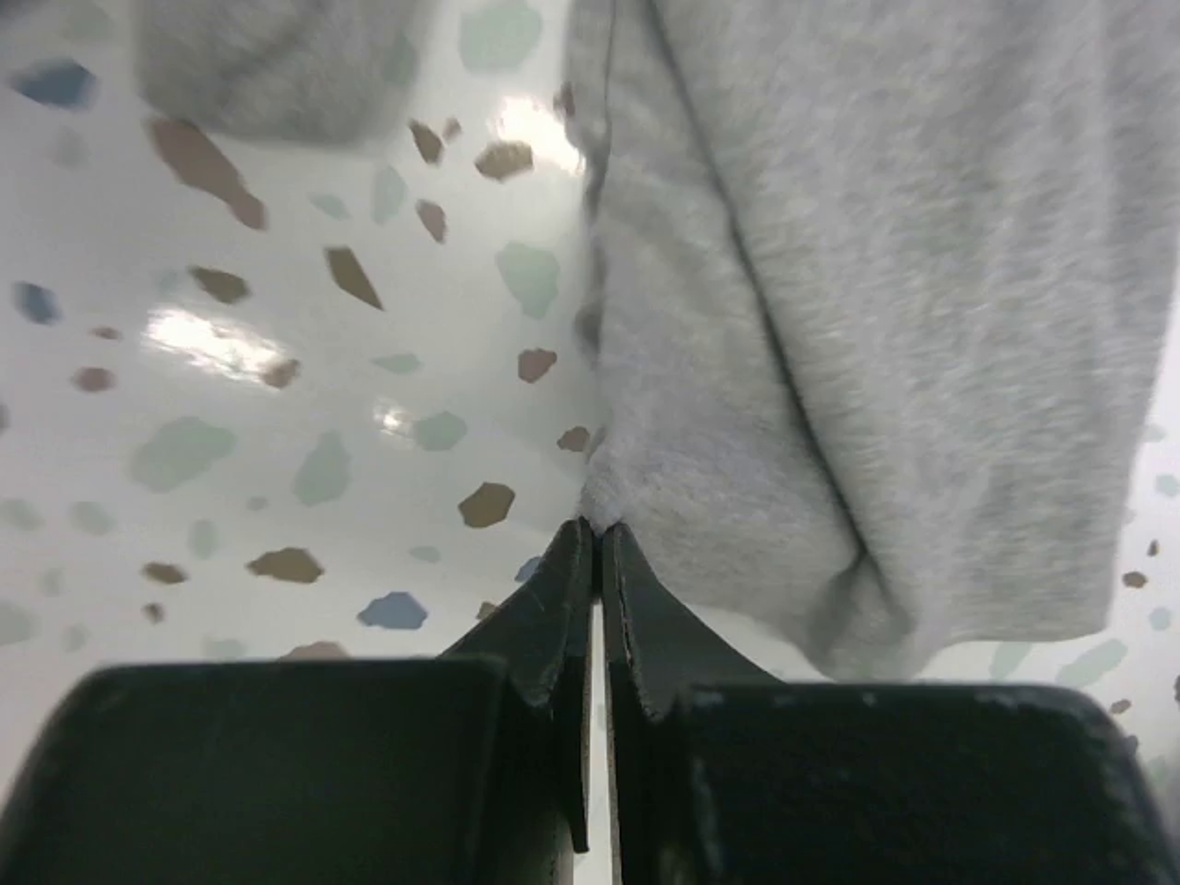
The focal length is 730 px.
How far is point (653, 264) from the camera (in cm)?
18.3
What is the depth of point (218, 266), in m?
0.174
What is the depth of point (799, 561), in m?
0.204
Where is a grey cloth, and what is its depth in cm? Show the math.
Pixel: (284, 69)
Edges: (139, 70), (380, 70)
Apparent span = 380 - 139 = 241 px
True span ≈ 4.8 cm
Distance from the camera = focal length × true span / apparent span = 730 × 4.8 / 241 = 14.5 cm
